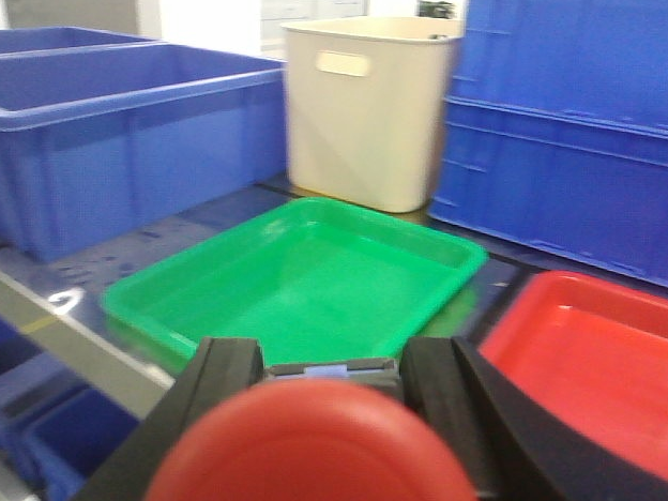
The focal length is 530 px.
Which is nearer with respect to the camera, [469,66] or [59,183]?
[59,183]

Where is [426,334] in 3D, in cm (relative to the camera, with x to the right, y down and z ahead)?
(8.5, 7.7, 48.9)

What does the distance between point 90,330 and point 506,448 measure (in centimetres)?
43.1

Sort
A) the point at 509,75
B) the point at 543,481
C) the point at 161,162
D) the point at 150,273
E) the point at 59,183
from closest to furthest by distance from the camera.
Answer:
1. the point at 543,481
2. the point at 150,273
3. the point at 59,183
4. the point at 509,75
5. the point at 161,162

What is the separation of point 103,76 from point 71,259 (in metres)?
0.443

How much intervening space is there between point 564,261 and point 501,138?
16.2 centimetres

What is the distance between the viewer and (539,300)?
1.634 feet

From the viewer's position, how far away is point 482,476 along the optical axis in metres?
0.081

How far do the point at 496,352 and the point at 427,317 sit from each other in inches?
2.62

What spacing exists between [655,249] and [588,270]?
0.070m

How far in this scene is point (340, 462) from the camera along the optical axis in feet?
0.222

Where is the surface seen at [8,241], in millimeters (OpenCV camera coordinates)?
(-351, -10, 572)

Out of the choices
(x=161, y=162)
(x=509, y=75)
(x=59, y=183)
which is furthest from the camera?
(x=161, y=162)

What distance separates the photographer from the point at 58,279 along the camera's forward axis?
1.685 ft

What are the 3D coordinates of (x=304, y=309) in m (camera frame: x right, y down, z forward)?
(-0.028, 0.058, 0.515)

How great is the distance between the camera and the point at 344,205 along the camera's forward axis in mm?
669

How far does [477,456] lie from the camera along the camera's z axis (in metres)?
0.085

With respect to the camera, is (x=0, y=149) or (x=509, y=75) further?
(x=509, y=75)

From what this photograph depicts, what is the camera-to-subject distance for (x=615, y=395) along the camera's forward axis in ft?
1.392

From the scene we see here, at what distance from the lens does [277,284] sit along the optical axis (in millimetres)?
554

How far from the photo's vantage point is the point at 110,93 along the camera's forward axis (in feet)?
2.928

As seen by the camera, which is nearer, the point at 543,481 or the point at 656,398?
the point at 543,481

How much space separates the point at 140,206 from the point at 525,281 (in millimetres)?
457
